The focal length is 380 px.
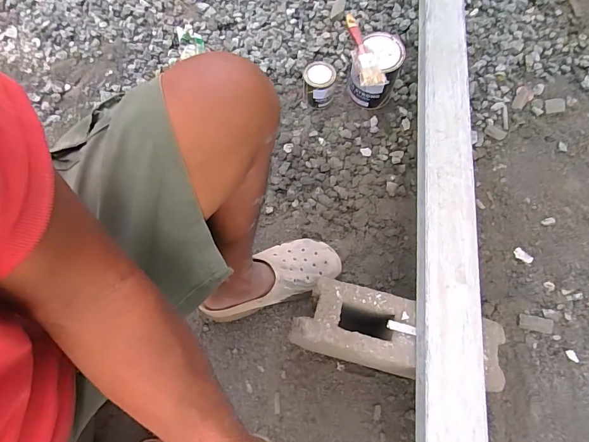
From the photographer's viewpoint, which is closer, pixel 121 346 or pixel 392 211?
pixel 121 346

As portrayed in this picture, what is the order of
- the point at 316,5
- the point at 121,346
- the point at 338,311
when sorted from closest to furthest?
1. the point at 121,346
2. the point at 338,311
3. the point at 316,5

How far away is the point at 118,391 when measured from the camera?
0.954ft

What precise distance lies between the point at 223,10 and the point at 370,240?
80.0 cm

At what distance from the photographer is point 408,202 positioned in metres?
0.836

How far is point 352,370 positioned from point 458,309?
26.3 cm

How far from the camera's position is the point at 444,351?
0.498m

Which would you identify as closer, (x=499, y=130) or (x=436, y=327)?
(x=436, y=327)

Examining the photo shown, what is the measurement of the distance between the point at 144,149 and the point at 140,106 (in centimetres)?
4.5

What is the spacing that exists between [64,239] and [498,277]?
788mm

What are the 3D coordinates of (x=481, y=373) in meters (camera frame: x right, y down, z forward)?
(0.246, 0.200, 0.495)

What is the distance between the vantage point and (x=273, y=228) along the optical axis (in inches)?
32.29

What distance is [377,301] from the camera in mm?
563

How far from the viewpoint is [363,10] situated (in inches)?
40.67

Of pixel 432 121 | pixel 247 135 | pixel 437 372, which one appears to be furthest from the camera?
pixel 432 121

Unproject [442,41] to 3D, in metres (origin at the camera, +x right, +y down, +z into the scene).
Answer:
(0.277, -0.337, 0.706)

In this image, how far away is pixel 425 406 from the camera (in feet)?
1.554

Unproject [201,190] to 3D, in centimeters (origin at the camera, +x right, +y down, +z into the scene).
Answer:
(-9.5, -3.1, 38.4)

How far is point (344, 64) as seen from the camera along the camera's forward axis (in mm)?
956

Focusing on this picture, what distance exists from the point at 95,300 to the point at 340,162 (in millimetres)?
681

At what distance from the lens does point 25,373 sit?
24.5cm

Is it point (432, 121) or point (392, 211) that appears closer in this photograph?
point (432, 121)

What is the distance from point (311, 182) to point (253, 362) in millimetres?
400
